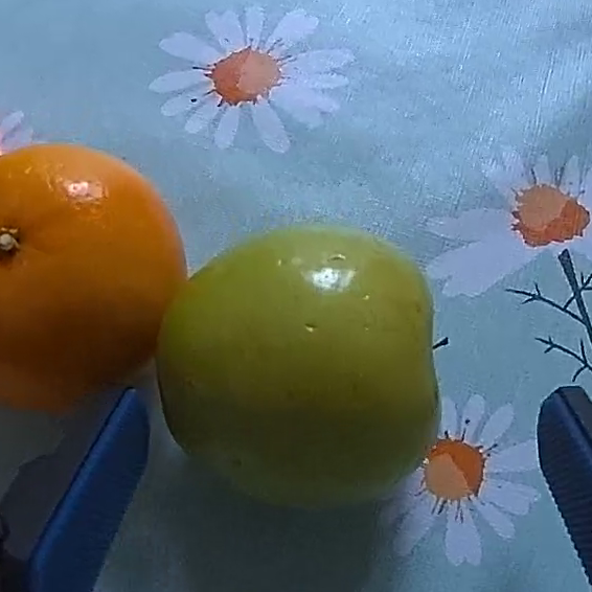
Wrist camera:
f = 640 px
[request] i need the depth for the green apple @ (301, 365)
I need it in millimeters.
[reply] Somewhere near 100 mm.
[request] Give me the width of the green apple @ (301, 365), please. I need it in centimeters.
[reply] Just about 5.0 cm.
